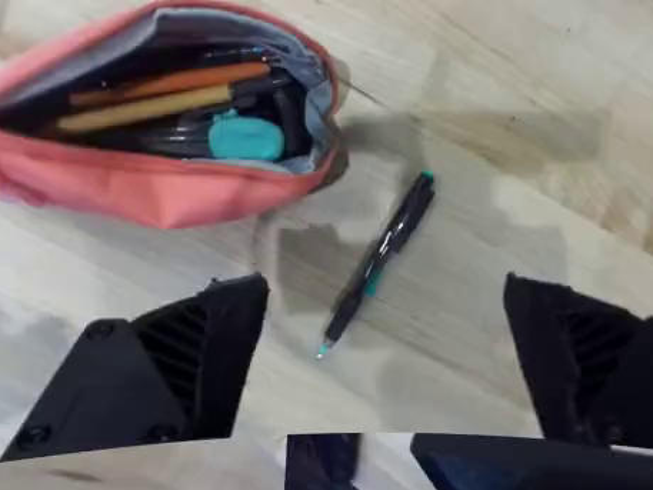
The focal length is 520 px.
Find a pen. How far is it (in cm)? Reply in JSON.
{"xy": [379, 263], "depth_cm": 34.6}
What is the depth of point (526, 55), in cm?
33.0
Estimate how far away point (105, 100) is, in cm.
29.0
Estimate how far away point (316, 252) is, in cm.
34.9
